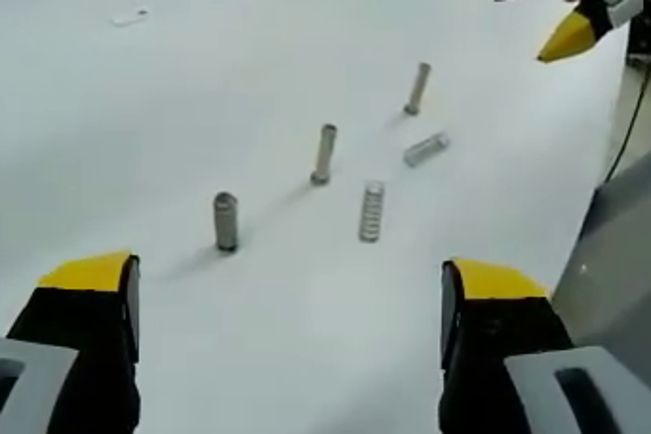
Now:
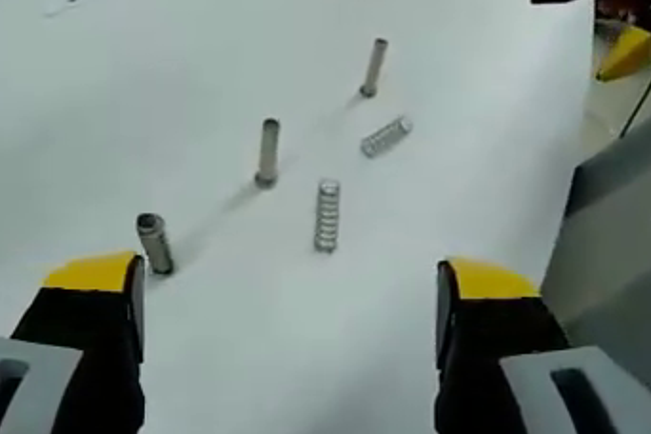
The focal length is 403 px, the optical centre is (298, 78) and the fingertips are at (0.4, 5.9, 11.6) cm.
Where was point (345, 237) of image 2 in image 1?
[387, 233]
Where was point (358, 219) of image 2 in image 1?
[400, 219]
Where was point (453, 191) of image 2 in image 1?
[483, 200]
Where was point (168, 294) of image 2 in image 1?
[228, 271]
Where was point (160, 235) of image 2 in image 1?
[233, 212]
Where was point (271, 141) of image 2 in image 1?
[328, 145]
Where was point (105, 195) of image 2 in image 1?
[161, 190]
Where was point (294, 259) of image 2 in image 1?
[340, 250]
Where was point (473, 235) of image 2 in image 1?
[498, 241]
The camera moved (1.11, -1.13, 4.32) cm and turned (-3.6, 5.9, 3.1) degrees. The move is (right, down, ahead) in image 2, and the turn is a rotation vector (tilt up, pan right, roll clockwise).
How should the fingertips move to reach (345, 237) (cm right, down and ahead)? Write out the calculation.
In image 1: (387, 233)
Lens distortion: small
Corrected for the turn = (387, 233) rotated by (3.6, -5.9, -3.1) degrees = (350, 198)
Shift in y = 198 - 237 = -39 px
Pixels from centre = 198 - 78 = 120 px
Depth = (focal length × move down - pixels from centre × move ahead) / shift = (403 × (-1.13) - 120 × 4.32) / (-39) = (-455.39 - 518.4) / (-39) = -973.79 / (-39) = 25.0 cm
Right of the camera ≈ 3.1 cm
Down from the camera ≈ 10.4 cm
Offset = (right, down, depth) - fingertips = (3.1, 10.4, 25.0) - (0.4, 5.9, 11.6) = (2.7, 4.5, 13.4) cm
Would closing now pinch that exact spot? no
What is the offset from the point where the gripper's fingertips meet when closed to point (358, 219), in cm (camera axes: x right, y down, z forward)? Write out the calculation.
In image 1: (400, 219)
Lens distortion: small
Corrected for the turn = (400, 219) rotated by (3.6, -5.9, -3.1) degrees = (362, 184)
Shift in y = 184 - 219 = -35 px
Pixels from centre = 184 - 78 = 106 px
Depth = (focal length × move down - pixels from centre × move ahead) / shift = (403 × (-1.13) - 106 × 4.32) / (-35) = (-455.39 - 457.92) / (-35) = -913.31 / (-35) = 26.1 cm
Right of the camera ≈ 4.1 cm
Down from the camera ≈ 9.6 cm
Offset = (right, down, depth) - fingertips = (4.1, 9.6, 26.1) - (0.4, 5.9, 11.6) = (3.7, 3.7, 14.5) cm
Would closing now pinch that exact spot? no
